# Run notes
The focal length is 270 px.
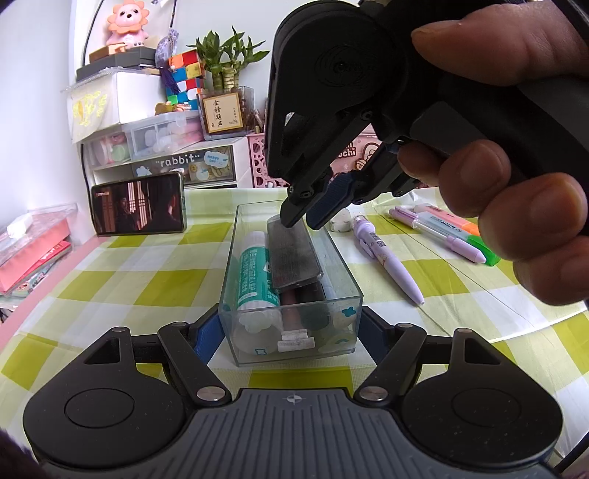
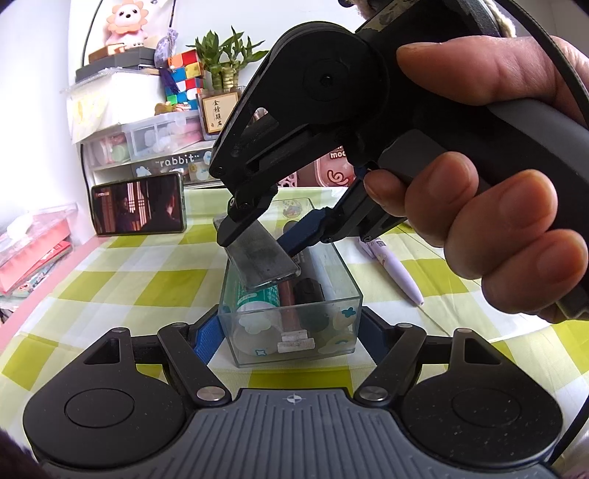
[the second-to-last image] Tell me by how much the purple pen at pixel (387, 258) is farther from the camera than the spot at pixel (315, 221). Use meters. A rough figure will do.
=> Relative to the camera, the purple pen at pixel (387, 258) is deeper than the spot at pixel (315, 221) by 0.05 metres.
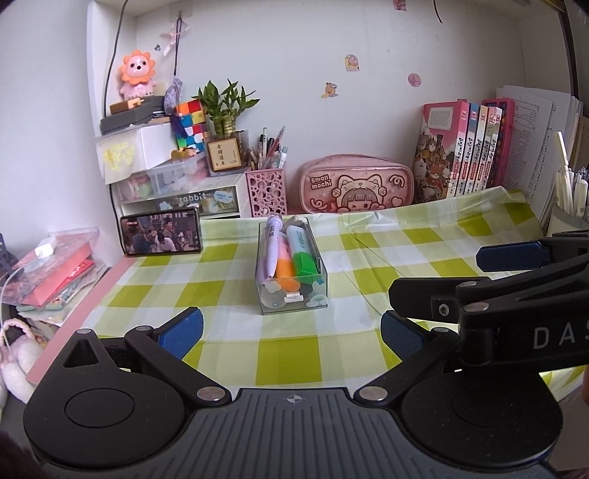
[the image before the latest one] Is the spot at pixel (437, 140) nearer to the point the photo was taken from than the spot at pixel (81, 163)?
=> yes
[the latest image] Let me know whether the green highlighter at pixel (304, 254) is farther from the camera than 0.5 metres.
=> no
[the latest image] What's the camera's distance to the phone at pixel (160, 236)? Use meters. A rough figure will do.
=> The phone at pixel (160, 236) appears at a camera distance of 0.43 metres.
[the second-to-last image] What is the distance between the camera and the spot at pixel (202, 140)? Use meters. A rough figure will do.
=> In camera coordinates, the spot at pixel (202, 140) has a depth of 0.39 metres.
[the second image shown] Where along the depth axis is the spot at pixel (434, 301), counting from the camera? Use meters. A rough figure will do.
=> The spot at pixel (434, 301) has a depth from the camera of 0.18 metres.
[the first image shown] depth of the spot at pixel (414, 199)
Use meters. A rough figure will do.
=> The camera sees the spot at pixel (414, 199) at a depth of 0.35 metres.
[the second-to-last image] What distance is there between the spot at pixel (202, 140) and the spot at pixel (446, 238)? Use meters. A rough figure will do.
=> The straight-line distance between the spot at pixel (202, 140) and the spot at pixel (446, 238) is 0.40 metres.
